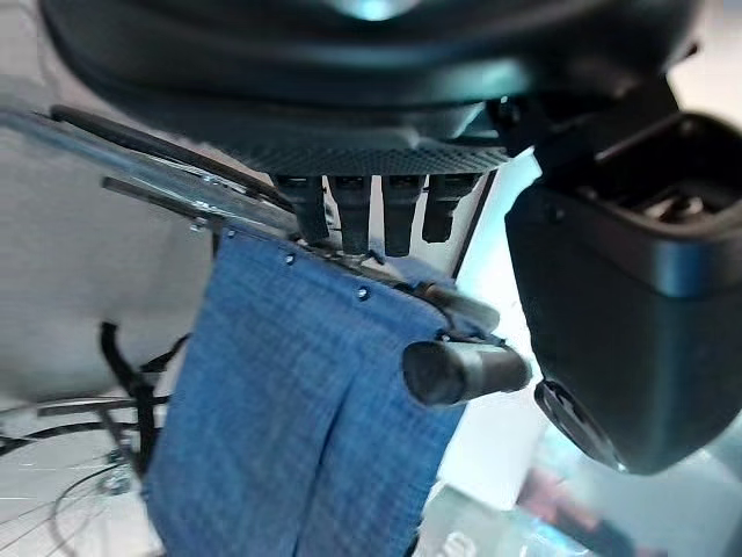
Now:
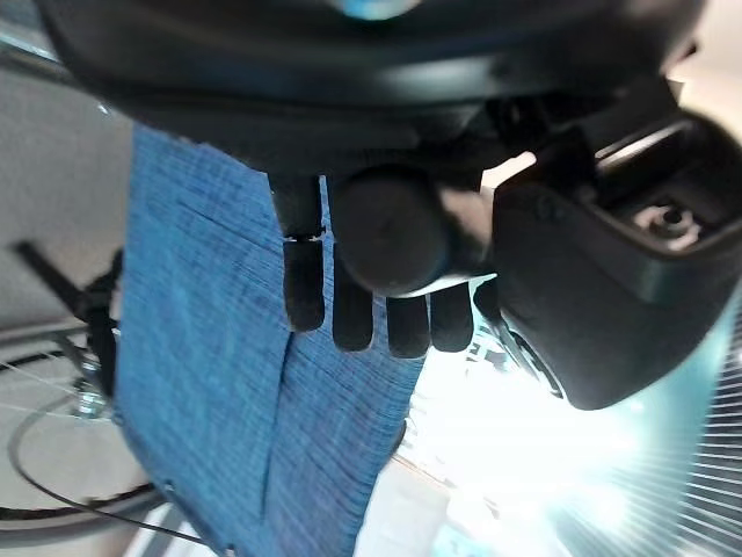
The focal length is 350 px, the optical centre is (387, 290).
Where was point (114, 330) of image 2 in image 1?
[159, 407]
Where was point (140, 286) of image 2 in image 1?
[199, 372]
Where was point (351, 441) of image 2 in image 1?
[377, 528]
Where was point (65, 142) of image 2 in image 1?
[150, 245]
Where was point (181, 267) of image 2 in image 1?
[240, 359]
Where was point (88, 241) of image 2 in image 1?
[147, 325]
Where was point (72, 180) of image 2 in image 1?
[148, 274]
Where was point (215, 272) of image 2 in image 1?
[270, 366]
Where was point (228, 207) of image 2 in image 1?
[289, 315]
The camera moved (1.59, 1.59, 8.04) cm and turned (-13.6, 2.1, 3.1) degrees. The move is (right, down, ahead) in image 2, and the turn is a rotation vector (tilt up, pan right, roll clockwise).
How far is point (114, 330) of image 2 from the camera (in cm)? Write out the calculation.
In image 1: (159, 407)
Lens distortion: small
With the camera's turn undone = (159, 407) rotated by (13.6, -2.1, -3.1) degrees = (157, 334)
Parallax in x = 157 - 114 = 43 px
Pixels from centre = 157 - 387 = -230 px
Depth = (focal length * move right - pixels from centre * move ahead) / parallax = (350 * 1.59 - (-230) * 8.04) / 43 = (556.5 - (-1849.2)) / 43 = 2405.7 / 43 = 55.9 cm
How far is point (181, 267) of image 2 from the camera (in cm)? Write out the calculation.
In image 1: (240, 359)
Lens distortion: small
With the camera's turn undone = (240, 359) rotated by (13.6, -2.1, -3.1) degrees = (230, 284)
Parallax in x = 230 - 181 = 49 px
Pixels from centre = 230 - 387 = -157 px
Depth = (focal length * move right - pixels from centre * move ahead) / parallax = (350 * 1.59 - (-157) * 8.04) / 49 = (556.5 - (-1262.28)) / 49 = 1818.78 / 49 = 37.1 cm
